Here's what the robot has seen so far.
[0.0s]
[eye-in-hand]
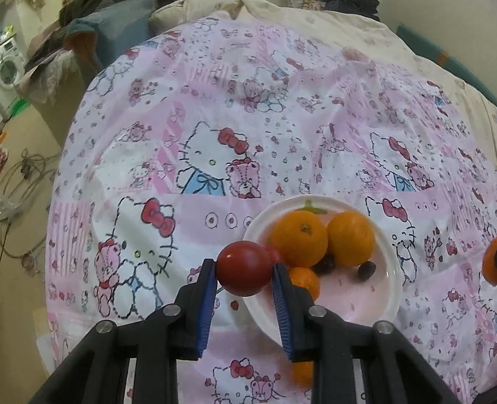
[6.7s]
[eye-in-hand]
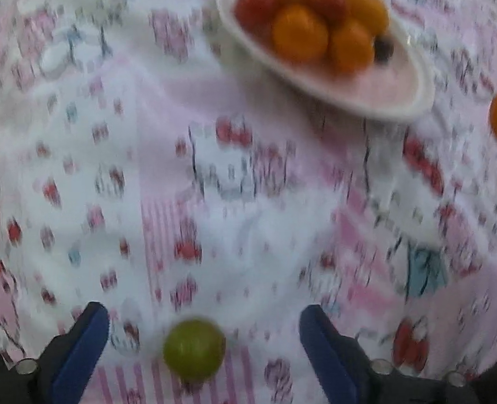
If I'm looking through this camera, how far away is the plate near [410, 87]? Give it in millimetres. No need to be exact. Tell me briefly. 214 mm, roughly.
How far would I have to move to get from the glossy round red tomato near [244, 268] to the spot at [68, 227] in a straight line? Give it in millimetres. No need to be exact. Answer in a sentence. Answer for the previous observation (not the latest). It's about 276 mm.
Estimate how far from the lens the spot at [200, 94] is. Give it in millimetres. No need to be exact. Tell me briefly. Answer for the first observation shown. Somewhere near 350 mm.
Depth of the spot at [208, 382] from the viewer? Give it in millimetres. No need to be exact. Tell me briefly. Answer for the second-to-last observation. Looks like 162 mm.
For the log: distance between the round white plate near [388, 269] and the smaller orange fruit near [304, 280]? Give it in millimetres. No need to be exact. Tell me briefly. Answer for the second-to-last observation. roughly 126 mm
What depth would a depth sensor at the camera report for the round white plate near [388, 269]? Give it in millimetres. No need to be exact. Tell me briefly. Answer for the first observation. Close to 235 mm.
